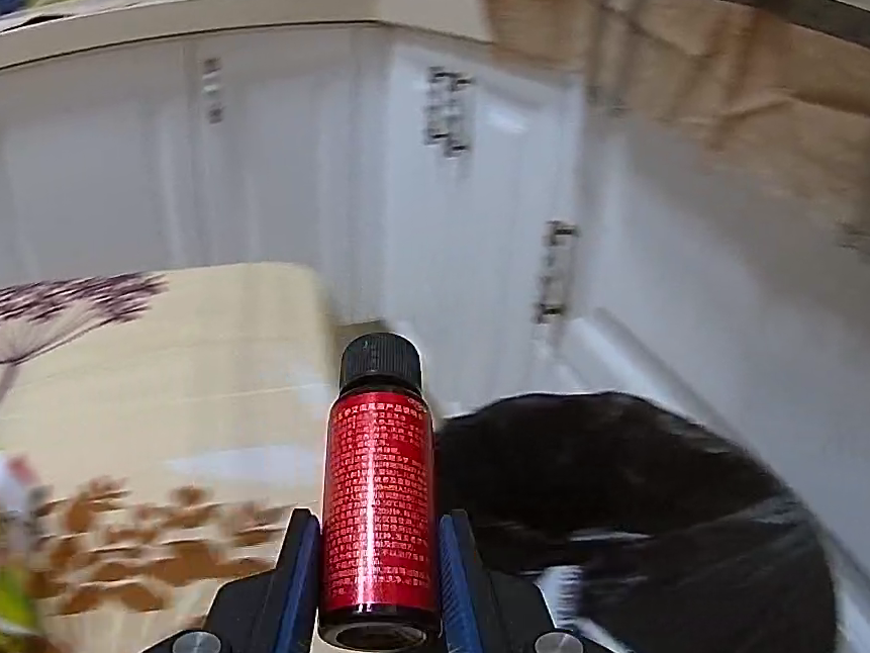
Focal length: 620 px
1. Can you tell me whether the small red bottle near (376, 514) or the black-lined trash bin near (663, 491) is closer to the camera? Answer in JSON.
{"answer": "small red bottle"}
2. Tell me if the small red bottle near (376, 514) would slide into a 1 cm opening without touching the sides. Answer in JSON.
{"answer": false}
